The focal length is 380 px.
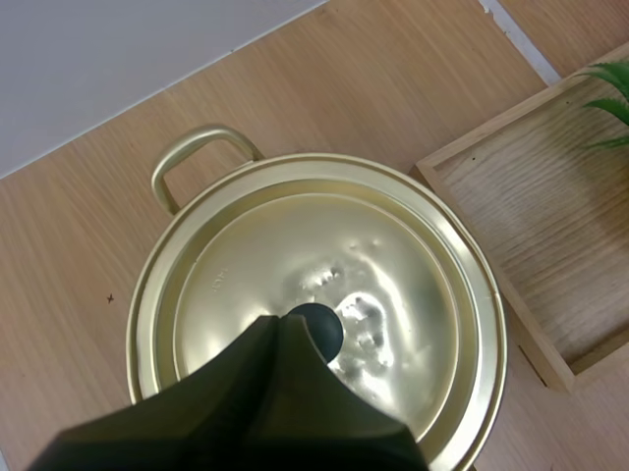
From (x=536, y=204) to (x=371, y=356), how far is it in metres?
0.160

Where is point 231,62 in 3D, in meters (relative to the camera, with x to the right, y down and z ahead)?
(-0.067, -0.129, 0.283)

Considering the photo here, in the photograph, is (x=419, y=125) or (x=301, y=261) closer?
(x=301, y=261)

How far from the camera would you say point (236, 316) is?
17.7 centimetres

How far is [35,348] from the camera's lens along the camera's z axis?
9.72 inches

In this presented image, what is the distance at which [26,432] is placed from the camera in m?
0.237

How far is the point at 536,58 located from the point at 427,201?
0.184m

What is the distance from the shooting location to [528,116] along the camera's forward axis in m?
0.252

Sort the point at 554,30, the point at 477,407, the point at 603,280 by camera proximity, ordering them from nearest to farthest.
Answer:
the point at 477,407 < the point at 603,280 < the point at 554,30

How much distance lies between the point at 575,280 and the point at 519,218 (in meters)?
0.051

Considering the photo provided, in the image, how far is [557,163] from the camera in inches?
9.95

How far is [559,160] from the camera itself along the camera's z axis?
253 mm

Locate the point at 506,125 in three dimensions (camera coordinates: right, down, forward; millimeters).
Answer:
(119, -70, 243)

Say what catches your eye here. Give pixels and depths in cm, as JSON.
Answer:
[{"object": "lid", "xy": [296, 246], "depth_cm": 18.2}]

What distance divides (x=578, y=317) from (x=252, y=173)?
0.215 m

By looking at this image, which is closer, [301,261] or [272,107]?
[301,261]

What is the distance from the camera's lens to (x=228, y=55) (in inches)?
11.19

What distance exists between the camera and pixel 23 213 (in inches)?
10.42
